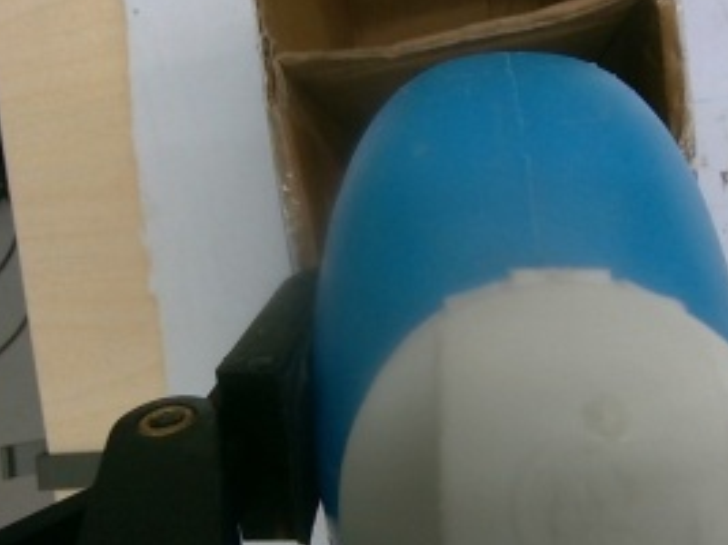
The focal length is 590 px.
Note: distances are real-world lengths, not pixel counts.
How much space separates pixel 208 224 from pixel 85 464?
15.8cm

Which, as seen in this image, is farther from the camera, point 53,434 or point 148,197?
point 53,434

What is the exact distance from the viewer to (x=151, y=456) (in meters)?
0.067

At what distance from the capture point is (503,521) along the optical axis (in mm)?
48

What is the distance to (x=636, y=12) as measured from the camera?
0.139m

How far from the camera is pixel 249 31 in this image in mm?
324

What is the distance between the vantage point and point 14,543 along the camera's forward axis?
0.224ft

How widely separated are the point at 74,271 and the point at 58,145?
0.072m

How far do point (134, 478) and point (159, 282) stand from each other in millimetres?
289

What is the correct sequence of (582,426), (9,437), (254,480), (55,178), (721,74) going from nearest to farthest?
(582,426), (254,480), (721,74), (55,178), (9,437)

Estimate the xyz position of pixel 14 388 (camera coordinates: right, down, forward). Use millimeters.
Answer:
(-585, 197, 1095)

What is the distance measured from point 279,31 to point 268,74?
1.8 cm

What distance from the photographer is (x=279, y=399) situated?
0.072 m

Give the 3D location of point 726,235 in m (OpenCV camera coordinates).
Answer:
(0.185, -0.019, 0.279)

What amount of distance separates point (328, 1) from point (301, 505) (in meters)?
0.218

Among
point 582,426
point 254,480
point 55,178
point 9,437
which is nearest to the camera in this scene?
point 582,426

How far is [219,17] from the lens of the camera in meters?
0.327

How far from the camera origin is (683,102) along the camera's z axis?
0.429ft

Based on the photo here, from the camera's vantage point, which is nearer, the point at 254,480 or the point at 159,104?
the point at 254,480

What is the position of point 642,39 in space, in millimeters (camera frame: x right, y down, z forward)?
(71, -60, 141)

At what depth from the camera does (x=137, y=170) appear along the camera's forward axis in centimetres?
34.8

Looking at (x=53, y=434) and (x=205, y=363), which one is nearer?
(x=205, y=363)
